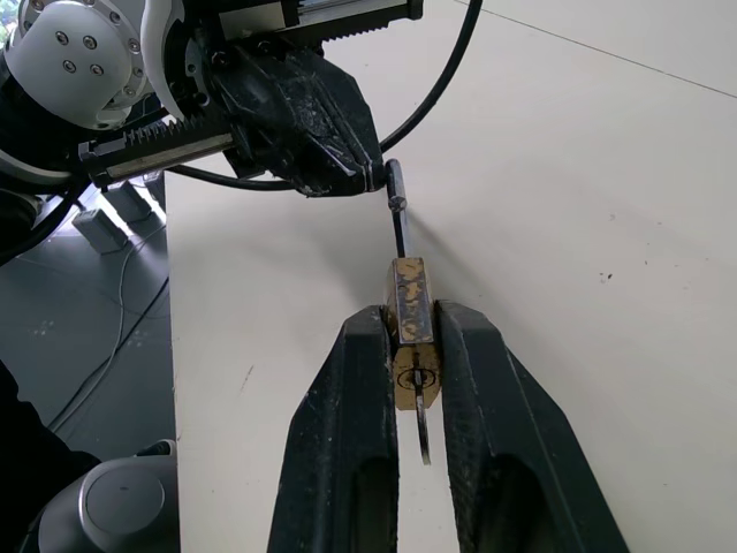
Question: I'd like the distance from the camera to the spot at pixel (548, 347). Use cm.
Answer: About 19.6 centimetres from the camera.

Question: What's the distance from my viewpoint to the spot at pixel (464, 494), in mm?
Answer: 69 millimetres or so.

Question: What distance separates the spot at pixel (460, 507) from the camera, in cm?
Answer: Roughly 7.1 centimetres.

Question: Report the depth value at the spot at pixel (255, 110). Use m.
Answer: Depth: 0.125 metres.

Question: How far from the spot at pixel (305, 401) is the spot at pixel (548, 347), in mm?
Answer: They're about 154 millimetres apart.

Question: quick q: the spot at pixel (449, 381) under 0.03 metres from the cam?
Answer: Nope.

